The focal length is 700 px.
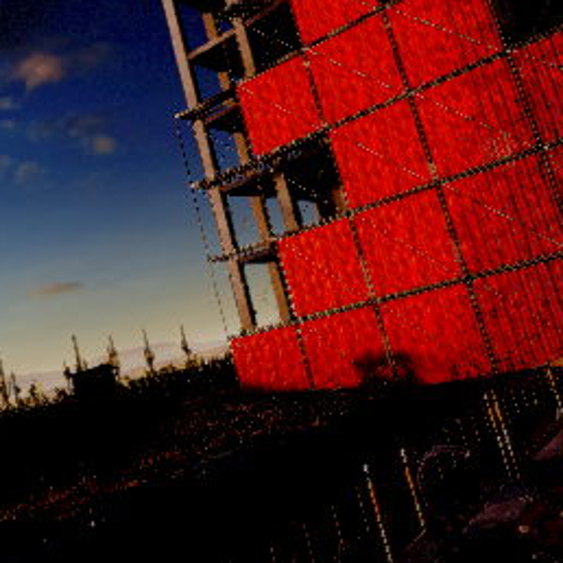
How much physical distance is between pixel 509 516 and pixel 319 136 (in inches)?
978

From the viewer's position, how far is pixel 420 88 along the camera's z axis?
2986 centimetres

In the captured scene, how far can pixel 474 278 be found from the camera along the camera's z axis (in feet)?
101

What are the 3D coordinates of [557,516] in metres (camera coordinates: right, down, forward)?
(3.49, 2.99, 10.11)

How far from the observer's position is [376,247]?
3128 cm

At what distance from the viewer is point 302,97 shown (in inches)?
1283

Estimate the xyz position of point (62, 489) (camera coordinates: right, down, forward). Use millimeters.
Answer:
(-6661, 6244, 20851)

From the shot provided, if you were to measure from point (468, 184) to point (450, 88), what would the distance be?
3982mm

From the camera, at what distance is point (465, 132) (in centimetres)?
2911

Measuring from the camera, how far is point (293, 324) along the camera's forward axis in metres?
33.5

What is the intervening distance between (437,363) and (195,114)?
17.7 m

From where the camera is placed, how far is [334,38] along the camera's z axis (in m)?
31.6

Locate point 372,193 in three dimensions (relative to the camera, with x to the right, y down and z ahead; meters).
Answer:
(3.78, -3.96, 31.21)

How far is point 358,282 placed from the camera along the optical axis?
31.8 m

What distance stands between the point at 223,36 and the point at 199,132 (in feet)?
17.6

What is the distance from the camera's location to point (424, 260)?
30278 millimetres
